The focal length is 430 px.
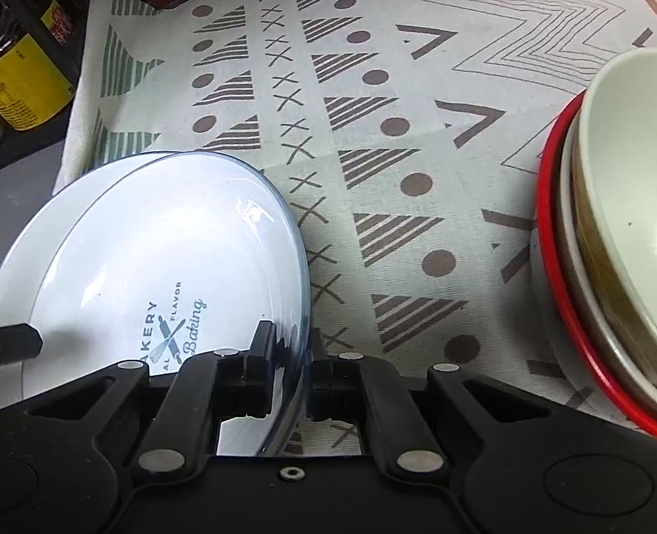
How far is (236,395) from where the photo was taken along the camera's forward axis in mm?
97

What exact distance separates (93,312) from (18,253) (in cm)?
5.3

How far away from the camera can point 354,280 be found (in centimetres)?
22.5

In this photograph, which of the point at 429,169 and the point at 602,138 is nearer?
the point at 602,138

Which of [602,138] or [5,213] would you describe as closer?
[602,138]

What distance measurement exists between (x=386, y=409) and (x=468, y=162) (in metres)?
0.193

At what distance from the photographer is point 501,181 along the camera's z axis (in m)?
0.230

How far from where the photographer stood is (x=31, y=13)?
0.655ft

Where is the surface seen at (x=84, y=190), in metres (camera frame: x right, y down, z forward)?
(-0.120, -0.036, 0.191)

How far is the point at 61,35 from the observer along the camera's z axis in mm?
253

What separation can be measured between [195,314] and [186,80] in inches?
8.22

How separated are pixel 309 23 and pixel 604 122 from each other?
24.5 cm

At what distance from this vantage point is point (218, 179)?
17.8cm

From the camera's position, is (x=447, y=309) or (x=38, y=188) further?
(x=38, y=188)

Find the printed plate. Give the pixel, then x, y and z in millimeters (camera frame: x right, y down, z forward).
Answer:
[160, 264], at (-77, 0, 193)

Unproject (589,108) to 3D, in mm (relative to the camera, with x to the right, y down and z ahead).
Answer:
(88, -50, 121)

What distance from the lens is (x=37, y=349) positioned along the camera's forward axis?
16.1 cm

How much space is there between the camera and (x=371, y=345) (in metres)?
0.212
